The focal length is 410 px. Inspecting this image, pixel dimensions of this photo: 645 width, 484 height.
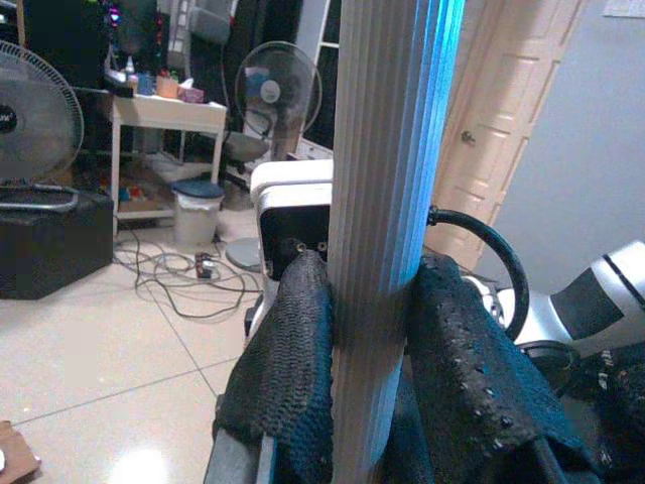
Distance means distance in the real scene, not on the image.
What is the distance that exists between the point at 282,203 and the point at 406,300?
8.0 cm

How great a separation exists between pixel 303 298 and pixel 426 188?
0.032 metres

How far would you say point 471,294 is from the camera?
8.3 cm

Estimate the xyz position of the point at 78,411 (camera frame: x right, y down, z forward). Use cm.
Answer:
(-60.9, 41.7, 100.6)

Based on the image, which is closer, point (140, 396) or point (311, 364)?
point (311, 364)

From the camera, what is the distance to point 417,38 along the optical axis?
0.213 feet

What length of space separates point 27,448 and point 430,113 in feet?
3.827

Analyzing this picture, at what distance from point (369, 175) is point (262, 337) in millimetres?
35

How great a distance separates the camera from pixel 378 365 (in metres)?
0.096

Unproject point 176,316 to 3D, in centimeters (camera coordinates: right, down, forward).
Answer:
(-51.1, 25.3, 141.2)

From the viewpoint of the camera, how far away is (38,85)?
4.035 ft

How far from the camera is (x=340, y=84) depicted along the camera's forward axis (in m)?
0.075

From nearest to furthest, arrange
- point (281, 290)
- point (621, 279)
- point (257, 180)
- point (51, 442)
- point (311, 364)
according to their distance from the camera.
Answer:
1. point (311, 364)
2. point (281, 290)
3. point (257, 180)
4. point (621, 279)
5. point (51, 442)

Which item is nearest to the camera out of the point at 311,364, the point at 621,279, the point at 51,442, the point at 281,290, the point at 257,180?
the point at 311,364

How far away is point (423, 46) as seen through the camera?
6.6cm

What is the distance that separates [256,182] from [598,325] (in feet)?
0.958

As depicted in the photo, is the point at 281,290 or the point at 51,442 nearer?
the point at 281,290

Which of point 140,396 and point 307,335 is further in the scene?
point 140,396

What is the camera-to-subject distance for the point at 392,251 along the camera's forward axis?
80 millimetres

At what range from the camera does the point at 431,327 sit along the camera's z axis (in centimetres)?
7.8

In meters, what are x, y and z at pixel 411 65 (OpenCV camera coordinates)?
(0.014, -0.029, 0.067)

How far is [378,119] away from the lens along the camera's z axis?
0.071 meters
